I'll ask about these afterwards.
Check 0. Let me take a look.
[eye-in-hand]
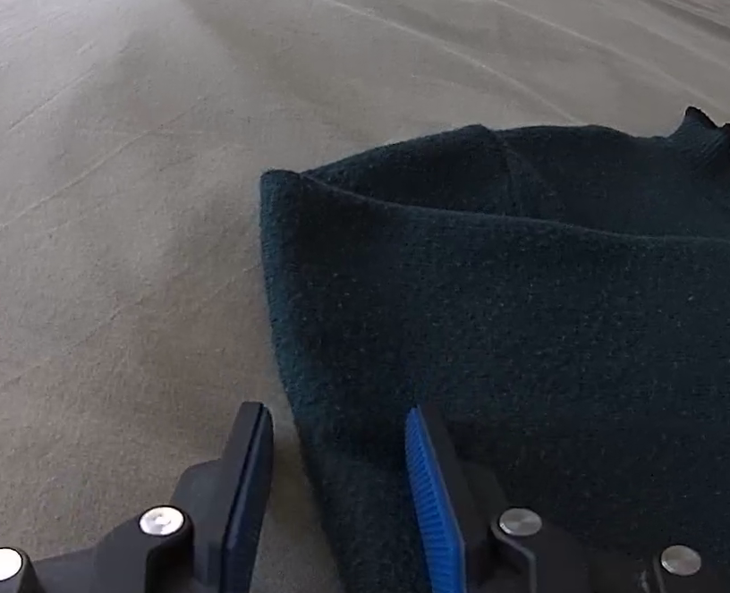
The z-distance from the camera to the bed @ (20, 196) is 16 cm.
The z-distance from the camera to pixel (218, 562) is 7 cm.
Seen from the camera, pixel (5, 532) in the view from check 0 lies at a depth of 10 cm.
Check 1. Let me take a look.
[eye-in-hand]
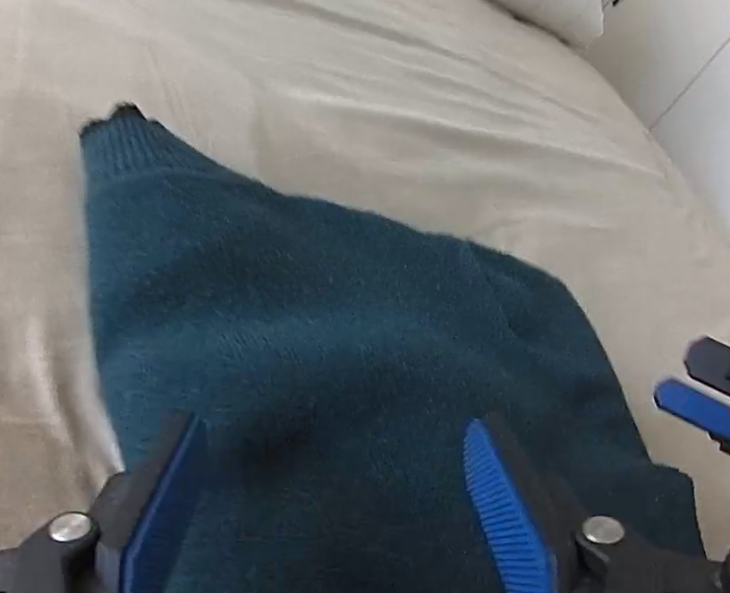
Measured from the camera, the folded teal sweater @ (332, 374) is 17 cm away.
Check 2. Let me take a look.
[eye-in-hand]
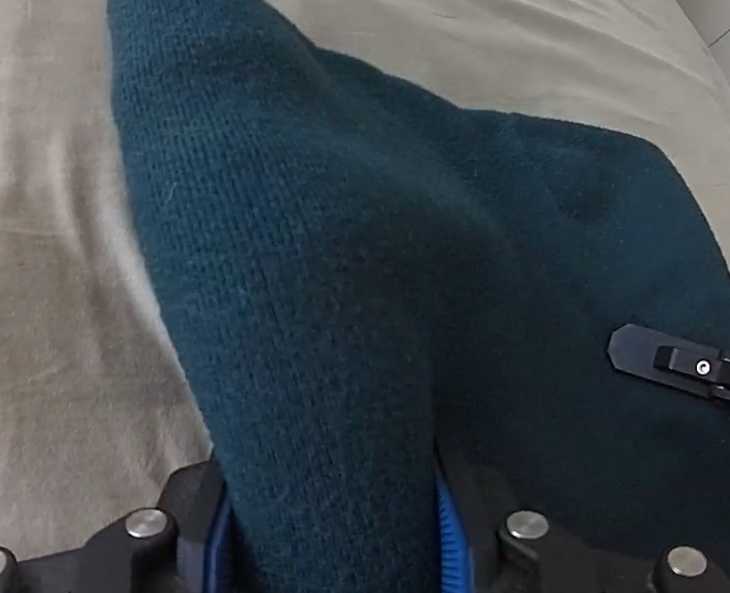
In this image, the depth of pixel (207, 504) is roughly 8 cm.
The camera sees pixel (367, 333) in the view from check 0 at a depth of 14 cm.
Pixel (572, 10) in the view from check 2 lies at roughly 47 cm from the camera.
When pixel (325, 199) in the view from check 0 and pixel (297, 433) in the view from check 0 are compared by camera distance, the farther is pixel (325, 199) in the view from check 0.
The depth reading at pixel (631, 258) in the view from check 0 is 16 cm.
